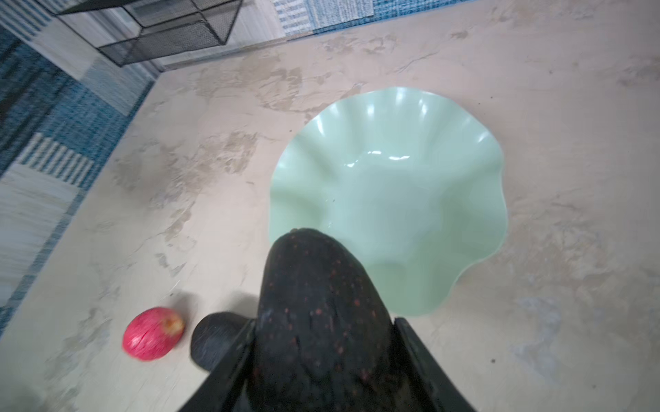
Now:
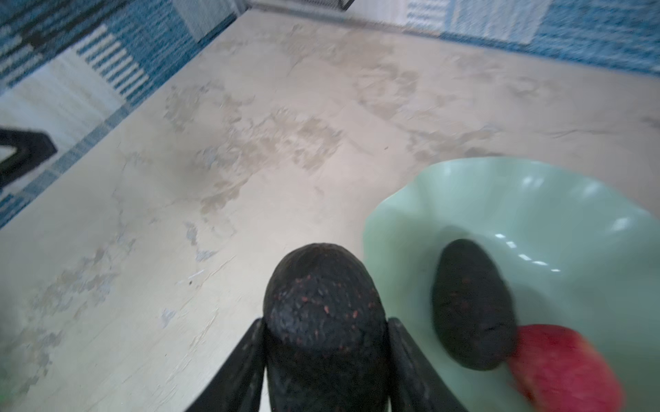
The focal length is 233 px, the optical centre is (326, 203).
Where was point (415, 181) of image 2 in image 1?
[296, 139]
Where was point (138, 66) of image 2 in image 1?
[81, 155]
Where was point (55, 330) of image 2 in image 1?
[73, 384]
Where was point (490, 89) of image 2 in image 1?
[352, 57]
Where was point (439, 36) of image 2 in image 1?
[313, 33]
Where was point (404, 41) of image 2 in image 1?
[286, 48]
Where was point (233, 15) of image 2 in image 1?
[151, 82]
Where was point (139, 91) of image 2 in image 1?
[89, 176]
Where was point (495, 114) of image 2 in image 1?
[359, 73]
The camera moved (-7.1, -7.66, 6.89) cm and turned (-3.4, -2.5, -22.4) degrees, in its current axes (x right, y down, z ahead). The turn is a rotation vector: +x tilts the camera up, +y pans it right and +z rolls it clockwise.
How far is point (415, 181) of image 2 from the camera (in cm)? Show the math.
In image 1: (296, 139)
Lens distortion: small
With the camera's turn undone = (296, 139) rotated by (3.4, 2.5, 22.4) degrees = (335, 120)
Disparity in x = 335 - 415 = -80 px
Pixels from centre = 335 - 326 = 9 px
Depth = (focal length · move right - pixels from centre · move ahead) / disparity = (233 · (-7.1) - 9 · 6.89) / (-80) = (-1654.3 - 62.01) / (-80) = -1716.31 / (-80) = 21.5 cm
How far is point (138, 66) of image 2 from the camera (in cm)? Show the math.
In image 1: (81, 155)
Lens distortion: small, but non-square pixels can throw off triangulation
Estimated depth ≈ 50.4 cm
